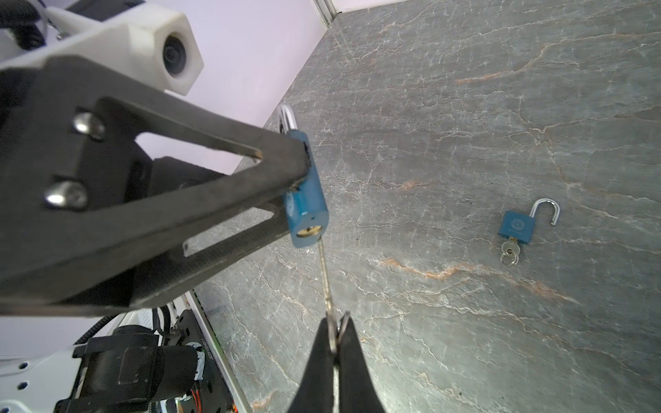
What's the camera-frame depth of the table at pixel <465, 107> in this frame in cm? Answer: about 31.9 centimeters
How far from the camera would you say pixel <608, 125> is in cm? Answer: about 23.1 centimeters
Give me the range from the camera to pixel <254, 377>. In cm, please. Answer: about 31.5 centimeters
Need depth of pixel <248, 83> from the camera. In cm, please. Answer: about 56.9 centimeters
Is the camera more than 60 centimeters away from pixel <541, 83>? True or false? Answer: false
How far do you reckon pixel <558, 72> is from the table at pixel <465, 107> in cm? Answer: about 10.0 centimeters
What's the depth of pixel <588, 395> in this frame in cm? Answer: about 17.2 centimeters
